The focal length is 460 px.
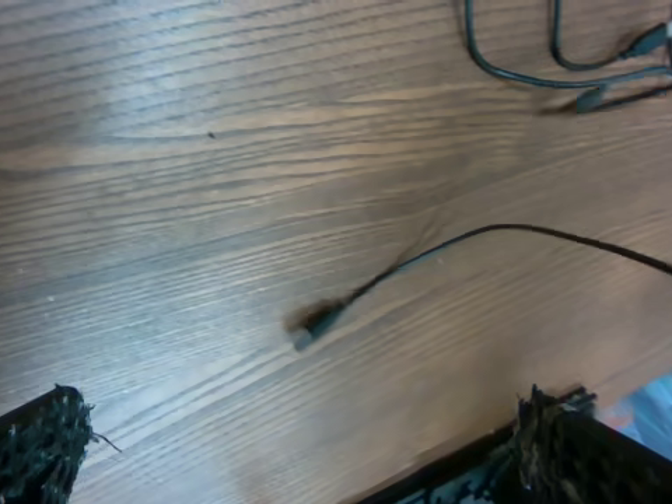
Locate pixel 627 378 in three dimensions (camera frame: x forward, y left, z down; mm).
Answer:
(613, -381, 166)

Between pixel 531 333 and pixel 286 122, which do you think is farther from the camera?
pixel 531 333

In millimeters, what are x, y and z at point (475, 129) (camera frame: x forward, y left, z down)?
(357, -107, -94)

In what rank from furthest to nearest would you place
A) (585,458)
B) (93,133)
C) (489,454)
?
(489,454) > (93,133) > (585,458)

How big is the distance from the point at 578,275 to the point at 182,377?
1.322ft

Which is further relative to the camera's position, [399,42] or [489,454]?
[489,454]

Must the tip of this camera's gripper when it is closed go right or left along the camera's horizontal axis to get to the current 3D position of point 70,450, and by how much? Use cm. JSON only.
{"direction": "left", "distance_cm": 4.6}

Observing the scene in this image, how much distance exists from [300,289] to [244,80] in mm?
146

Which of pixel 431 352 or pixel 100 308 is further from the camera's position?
pixel 431 352

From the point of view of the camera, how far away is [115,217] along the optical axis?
9.98 inches

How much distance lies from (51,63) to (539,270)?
42.7cm

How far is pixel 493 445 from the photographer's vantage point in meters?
0.49

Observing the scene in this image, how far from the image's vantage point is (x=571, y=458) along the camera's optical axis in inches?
3.22

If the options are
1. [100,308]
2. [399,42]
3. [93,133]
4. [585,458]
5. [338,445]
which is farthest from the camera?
[338,445]

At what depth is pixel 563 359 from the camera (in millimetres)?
524

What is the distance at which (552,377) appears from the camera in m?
0.53

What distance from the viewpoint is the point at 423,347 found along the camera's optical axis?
41.0cm

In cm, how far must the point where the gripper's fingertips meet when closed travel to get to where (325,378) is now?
28.1

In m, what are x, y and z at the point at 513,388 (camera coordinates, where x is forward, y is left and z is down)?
(0.497, -0.189, 0.146)

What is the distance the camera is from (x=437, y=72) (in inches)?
12.77

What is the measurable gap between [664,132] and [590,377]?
0.948 feet

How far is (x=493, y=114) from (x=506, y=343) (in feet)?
0.76

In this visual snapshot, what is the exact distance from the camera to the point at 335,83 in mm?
291

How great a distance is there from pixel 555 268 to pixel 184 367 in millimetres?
362

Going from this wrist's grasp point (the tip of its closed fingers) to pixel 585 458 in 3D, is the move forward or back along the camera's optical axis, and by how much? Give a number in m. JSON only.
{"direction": "back", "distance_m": 0.017}

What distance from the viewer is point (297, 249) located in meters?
0.32

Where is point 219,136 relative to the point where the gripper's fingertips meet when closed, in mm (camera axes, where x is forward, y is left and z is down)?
(172, 63, -102)
